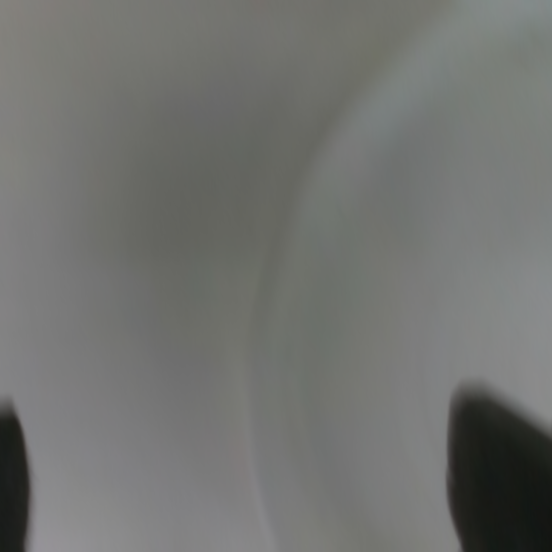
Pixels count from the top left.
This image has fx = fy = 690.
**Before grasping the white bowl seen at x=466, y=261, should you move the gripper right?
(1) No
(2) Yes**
2

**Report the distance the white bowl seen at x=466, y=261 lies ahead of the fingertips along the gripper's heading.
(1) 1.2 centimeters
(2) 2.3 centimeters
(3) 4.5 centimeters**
3

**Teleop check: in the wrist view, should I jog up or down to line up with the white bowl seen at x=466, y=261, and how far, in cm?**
up by 2.0 centimeters

